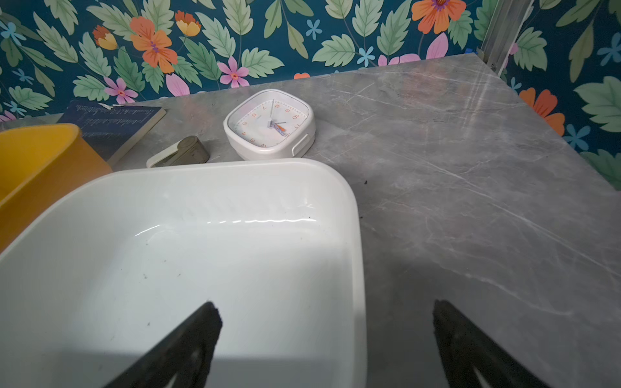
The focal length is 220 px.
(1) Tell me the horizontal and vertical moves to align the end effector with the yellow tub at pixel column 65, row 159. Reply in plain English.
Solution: Move 26.3 cm to the left and 1.3 cm up.
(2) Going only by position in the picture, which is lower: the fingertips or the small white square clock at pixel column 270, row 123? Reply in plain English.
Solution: In the picture, the fingertips appear lower than the small white square clock at pixel column 270, row 123.
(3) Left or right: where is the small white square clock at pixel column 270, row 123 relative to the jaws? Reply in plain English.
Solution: Left, as far as I can tell.
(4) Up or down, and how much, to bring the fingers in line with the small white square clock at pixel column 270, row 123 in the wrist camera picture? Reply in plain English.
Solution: Should be 3.9 cm up.
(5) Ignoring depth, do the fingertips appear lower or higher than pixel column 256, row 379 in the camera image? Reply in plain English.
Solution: In the camera image, the fingertips appear higher than pixel column 256, row 379.
